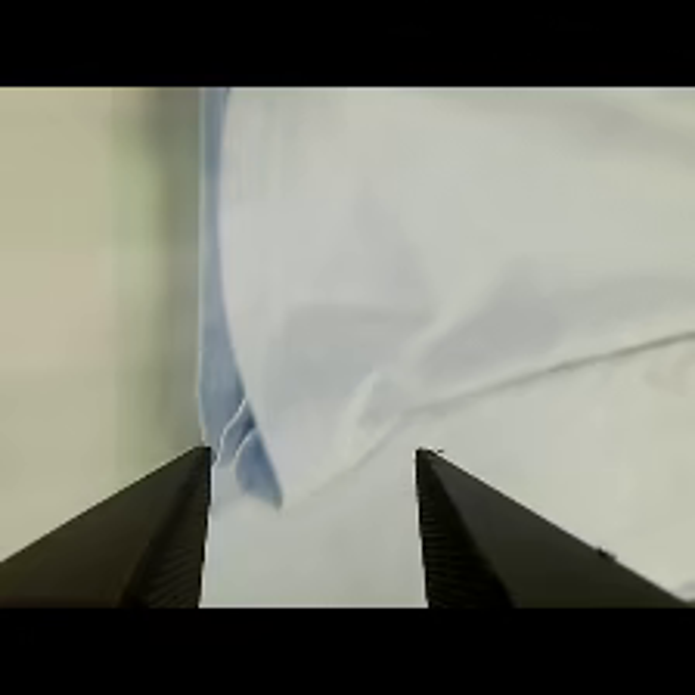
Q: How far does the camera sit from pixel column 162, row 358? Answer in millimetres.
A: The camera is 241 mm from pixel column 162, row 358.
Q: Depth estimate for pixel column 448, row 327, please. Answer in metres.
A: Its depth is about 0.30 m.
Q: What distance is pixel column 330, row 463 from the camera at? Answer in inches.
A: Pixel column 330, row 463 sits about 12 in away.
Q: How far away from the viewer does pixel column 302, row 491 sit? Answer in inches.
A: It's about 12 in away.
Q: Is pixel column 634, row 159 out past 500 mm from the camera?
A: no
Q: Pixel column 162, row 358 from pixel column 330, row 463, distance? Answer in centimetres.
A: About 9 cm, straight-line.
